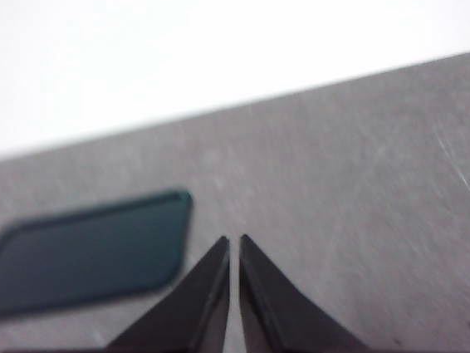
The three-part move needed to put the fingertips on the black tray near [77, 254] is 17 centimeters left, 18 centimeters down and 25 centimeters forward.
